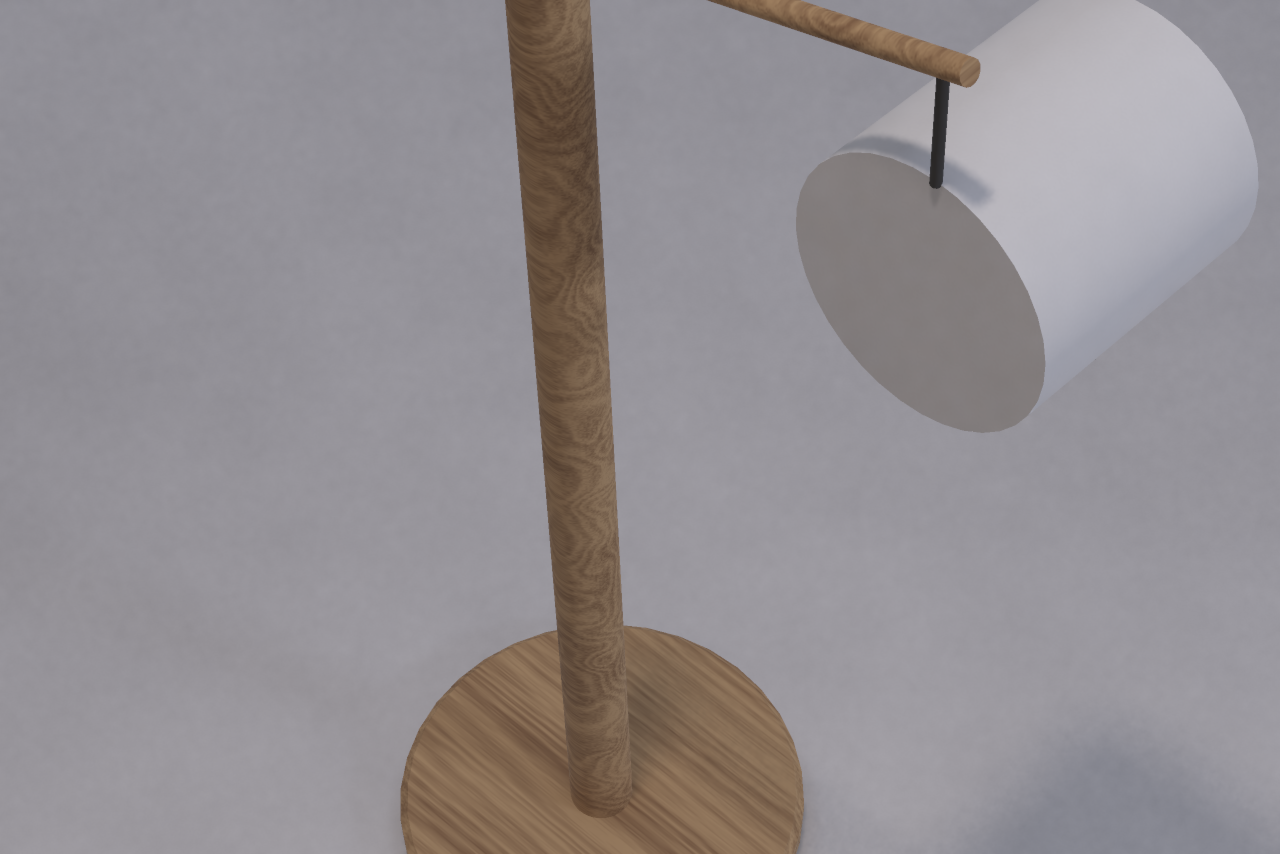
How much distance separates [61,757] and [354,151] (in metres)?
0.323

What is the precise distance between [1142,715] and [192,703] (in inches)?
14.68

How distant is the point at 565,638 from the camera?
3.987 feet

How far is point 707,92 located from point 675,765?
35.4 centimetres

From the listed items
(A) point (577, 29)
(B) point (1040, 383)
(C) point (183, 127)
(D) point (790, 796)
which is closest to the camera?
(B) point (1040, 383)

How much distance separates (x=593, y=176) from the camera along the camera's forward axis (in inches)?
39.93

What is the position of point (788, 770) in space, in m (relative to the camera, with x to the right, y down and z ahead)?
(0.057, 0.131, 1.322)

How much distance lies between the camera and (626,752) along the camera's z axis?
1.286m

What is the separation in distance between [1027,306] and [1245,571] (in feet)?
1.758

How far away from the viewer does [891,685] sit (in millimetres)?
1360

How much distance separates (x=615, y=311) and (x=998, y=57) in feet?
1.865

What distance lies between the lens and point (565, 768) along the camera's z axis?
4.348 ft

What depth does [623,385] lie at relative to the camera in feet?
4.752

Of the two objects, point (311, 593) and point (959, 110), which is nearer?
point (959, 110)

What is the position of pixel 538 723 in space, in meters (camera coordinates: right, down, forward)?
(-0.039, 0.115, 1.337)

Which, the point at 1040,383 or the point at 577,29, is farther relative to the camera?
the point at 577,29

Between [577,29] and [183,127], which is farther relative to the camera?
[183,127]

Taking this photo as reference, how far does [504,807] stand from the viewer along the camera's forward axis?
1.316 meters

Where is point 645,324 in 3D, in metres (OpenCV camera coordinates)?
(0.002, -0.043, 1.467)

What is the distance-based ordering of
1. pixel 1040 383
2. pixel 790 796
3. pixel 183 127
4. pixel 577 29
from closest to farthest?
1. pixel 1040 383
2. pixel 577 29
3. pixel 790 796
4. pixel 183 127

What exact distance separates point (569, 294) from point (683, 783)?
325 millimetres

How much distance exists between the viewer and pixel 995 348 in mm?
898

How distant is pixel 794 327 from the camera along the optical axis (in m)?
1.464
